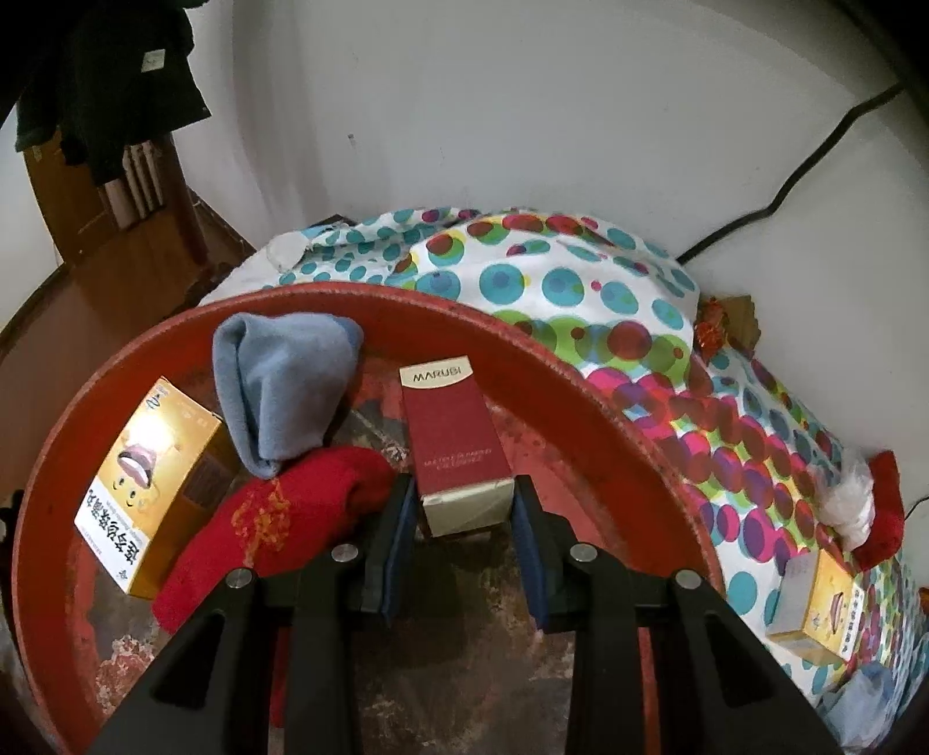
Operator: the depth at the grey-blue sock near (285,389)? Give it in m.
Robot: 0.103 metres.
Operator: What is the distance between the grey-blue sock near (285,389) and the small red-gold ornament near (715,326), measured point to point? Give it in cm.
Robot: 25.8 centimetres.
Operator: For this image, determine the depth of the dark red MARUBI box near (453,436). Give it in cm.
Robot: 12.0 centimetres.
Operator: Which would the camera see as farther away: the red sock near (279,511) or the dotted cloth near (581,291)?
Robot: The dotted cloth.
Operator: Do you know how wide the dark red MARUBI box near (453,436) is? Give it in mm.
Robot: 30 millimetres.
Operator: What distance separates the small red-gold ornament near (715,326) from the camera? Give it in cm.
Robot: 20.3 centimetres.
